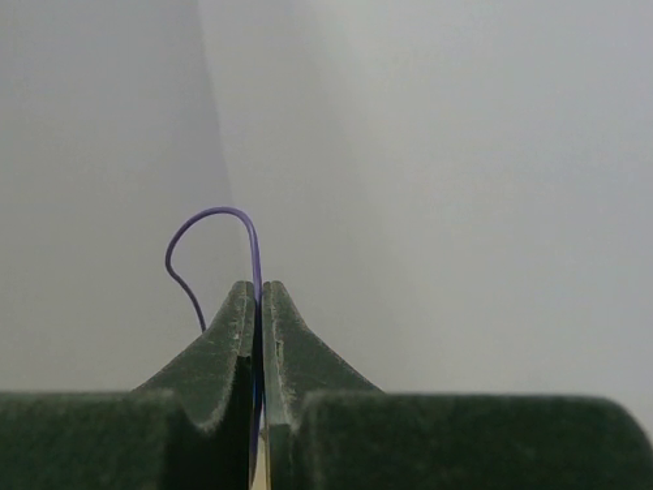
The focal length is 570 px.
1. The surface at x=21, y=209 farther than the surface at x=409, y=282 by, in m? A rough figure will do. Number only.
0.16
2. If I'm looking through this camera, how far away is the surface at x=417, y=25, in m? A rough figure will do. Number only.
0.41
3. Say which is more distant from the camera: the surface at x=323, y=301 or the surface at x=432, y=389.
surface at x=323, y=301
